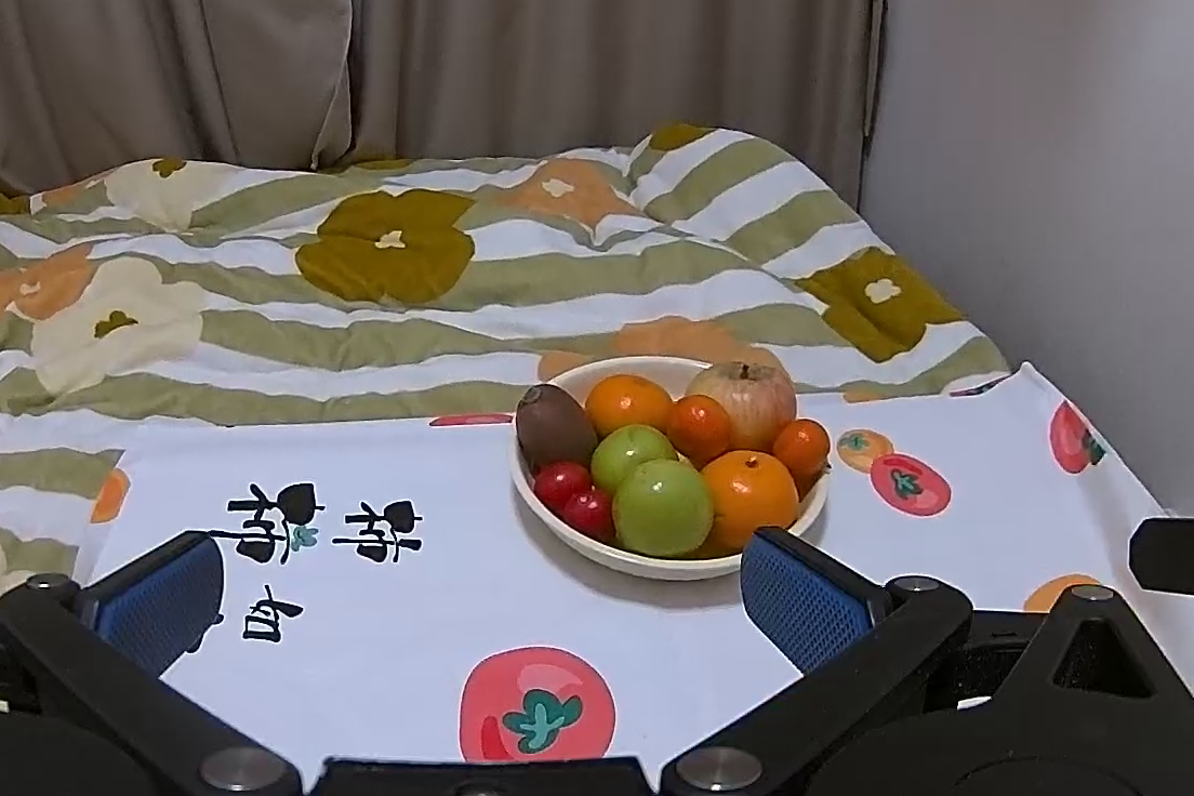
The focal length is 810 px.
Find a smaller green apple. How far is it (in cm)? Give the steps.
Position in the image: (631, 453)
Edges: (592, 475), (663, 433)
Apparent size = √((663 − 592)² + (475 − 433)²) = 82 px
Real size ≈ 4.8 cm
Depth = focal length × real size / apparent size = 810 × 4.8 / 82 = 47.4 cm
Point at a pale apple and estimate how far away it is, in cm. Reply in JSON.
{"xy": [744, 401], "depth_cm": 47.1}
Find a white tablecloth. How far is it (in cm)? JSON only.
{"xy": [385, 642], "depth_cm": 40.7}
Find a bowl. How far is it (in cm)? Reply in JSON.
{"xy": [660, 565], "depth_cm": 40.4}
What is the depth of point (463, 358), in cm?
94.4
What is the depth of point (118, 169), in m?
1.40
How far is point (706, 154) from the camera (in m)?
1.28
